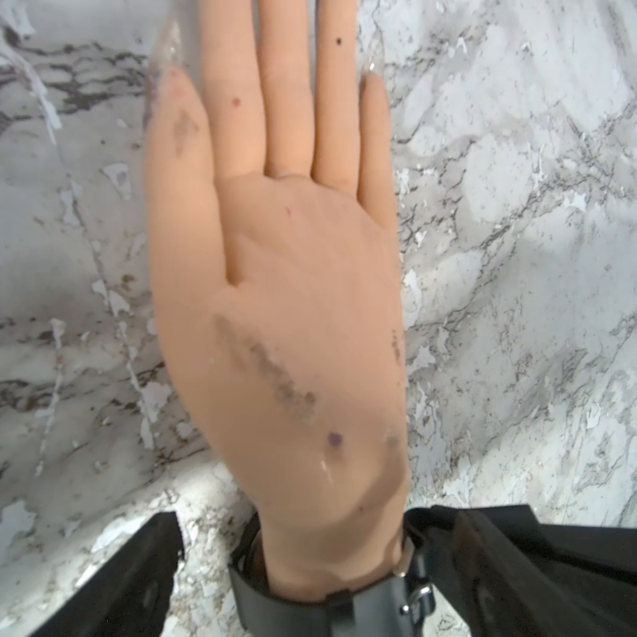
For the TCP to aim directly at the watch located at (295, 609), the required in-plane correction is 0 inches left and 1 inch down.
